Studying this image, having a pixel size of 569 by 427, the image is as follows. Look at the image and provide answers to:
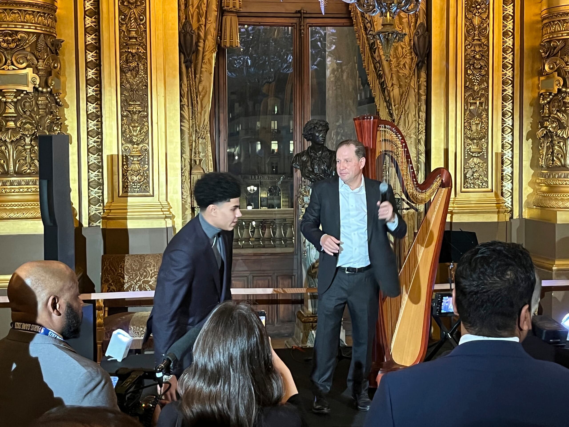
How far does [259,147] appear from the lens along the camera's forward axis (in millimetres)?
6109

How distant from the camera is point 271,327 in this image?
602cm

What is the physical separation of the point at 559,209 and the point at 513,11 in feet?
6.10

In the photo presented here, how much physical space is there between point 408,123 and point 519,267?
4518mm

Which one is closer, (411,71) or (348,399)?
(348,399)

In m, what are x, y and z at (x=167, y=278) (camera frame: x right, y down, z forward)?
(-0.47, 0.27, 2.60)

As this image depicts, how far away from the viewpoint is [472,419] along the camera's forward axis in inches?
51.3

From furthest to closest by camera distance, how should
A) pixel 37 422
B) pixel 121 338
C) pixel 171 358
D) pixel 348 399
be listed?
pixel 348 399, pixel 121 338, pixel 171 358, pixel 37 422

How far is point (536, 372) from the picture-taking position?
132cm

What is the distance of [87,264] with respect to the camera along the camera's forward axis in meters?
5.41

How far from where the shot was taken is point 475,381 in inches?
51.6

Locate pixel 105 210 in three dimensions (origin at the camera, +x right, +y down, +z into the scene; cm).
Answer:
(-151, -3, 539)

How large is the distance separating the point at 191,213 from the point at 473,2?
3.15m

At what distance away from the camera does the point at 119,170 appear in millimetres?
5406

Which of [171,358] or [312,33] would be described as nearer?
[171,358]

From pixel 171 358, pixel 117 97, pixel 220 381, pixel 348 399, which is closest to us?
pixel 220 381

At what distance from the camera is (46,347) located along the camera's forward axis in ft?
6.59

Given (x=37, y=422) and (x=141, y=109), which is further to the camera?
(x=141, y=109)

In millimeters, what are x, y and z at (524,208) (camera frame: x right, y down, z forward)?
(2266, -51, 6035)

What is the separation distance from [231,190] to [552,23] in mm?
3999

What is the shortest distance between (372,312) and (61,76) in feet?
10.9

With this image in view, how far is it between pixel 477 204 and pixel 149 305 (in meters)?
3.03

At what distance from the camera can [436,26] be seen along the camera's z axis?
5766 millimetres
